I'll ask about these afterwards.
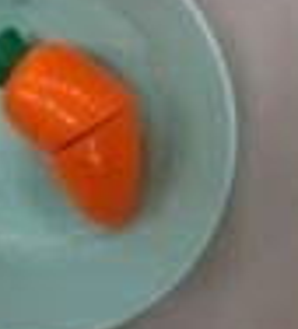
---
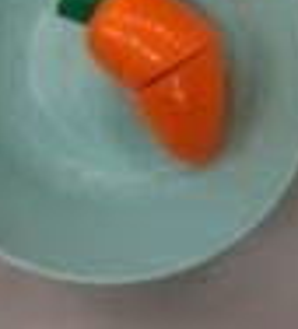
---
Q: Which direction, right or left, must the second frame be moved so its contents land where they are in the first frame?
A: left
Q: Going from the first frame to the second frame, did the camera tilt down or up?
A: down
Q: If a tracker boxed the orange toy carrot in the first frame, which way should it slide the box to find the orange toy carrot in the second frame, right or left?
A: right
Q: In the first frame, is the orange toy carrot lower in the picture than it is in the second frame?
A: yes
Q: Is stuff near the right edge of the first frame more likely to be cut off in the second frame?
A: yes
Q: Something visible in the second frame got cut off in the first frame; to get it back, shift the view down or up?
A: down
